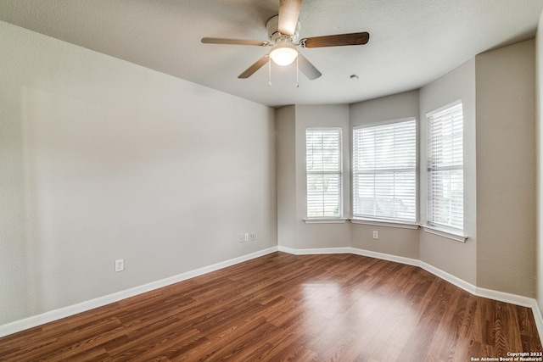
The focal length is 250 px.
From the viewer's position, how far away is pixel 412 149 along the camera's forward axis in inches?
146

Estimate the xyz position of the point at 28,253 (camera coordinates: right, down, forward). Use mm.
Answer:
(-2104, 632, 2191)

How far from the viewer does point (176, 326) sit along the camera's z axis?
2.22m

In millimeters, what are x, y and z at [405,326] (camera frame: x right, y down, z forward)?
(1154, 1252, 2172)

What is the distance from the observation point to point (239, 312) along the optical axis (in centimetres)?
246

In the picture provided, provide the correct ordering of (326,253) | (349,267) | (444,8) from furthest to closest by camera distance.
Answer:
1. (326,253)
2. (349,267)
3. (444,8)

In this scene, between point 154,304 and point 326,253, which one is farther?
point 326,253

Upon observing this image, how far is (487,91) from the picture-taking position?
2643 millimetres

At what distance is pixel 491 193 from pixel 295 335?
7.99 ft

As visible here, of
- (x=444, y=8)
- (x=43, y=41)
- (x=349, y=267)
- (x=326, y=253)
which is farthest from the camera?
(x=326, y=253)

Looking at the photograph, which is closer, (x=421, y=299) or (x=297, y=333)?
(x=297, y=333)

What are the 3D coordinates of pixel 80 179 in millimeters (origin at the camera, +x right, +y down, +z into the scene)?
(-1866, -17, 2469)

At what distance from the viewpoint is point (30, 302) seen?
2201mm

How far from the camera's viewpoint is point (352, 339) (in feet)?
6.61

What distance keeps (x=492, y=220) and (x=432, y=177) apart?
37.0 inches

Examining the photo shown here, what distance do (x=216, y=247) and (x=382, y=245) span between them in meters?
2.57

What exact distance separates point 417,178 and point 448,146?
2.14 ft

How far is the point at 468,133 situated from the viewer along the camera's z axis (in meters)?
2.80

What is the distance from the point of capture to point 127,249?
2.76 m

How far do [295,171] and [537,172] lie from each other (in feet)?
9.41

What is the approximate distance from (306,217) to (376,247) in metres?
1.21

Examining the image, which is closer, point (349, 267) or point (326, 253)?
point (349, 267)

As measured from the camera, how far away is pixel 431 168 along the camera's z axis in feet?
11.2
